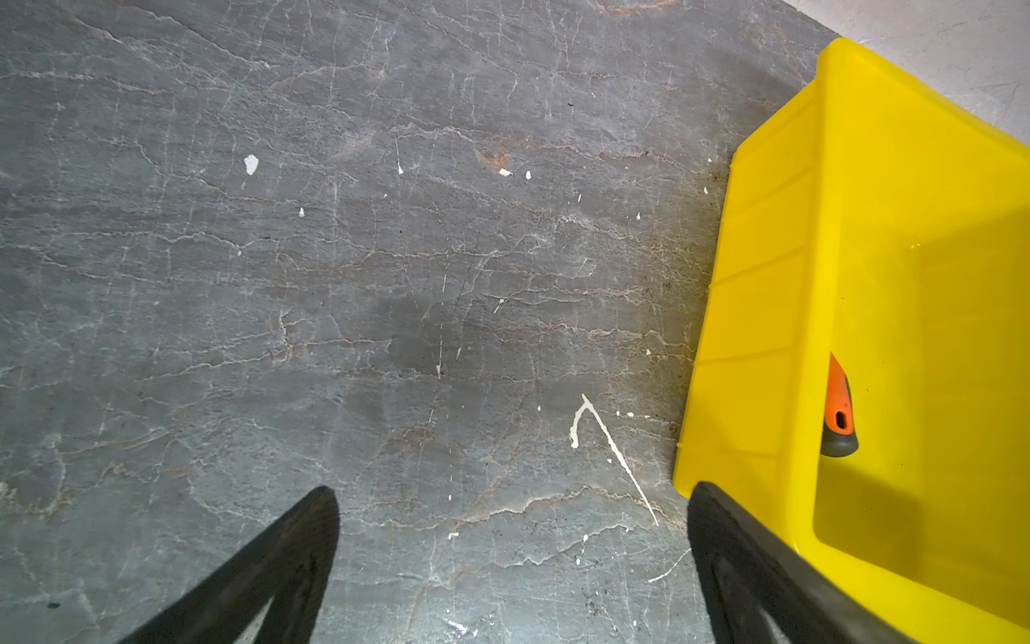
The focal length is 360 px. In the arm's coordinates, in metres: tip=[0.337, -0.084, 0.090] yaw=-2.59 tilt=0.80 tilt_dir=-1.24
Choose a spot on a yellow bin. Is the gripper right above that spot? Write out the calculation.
Yellow bin: at (874, 256)
Spot straight below the gripper: (473, 484)
Offset right in the image ≈ 0.280 m
Offset up in the image ≈ 0.132 m
Image right, in the arm's axes = (cos(yaw), sin(yaw)) = (cos(-2.59), sin(-2.59)) = (-0.852, -0.524)
Image up, in the arm's axes = (-sin(yaw), cos(yaw)) = (0.524, -0.852)
Move = offset right × image right + offset up × image up = 0.280 × (-0.852, -0.524) + 0.132 × (0.524, -0.852) = (-0.169, -0.259) m
New position = tip + move = (0.337, -0.084) + (-0.169, -0.259) = (0.168, -0.343) m
Distance to move = √((-0.169)² + (-0.259)²) = 0.309 m
Lined up (within 0.02 m)? 0.309 ≥ 0.02, so no
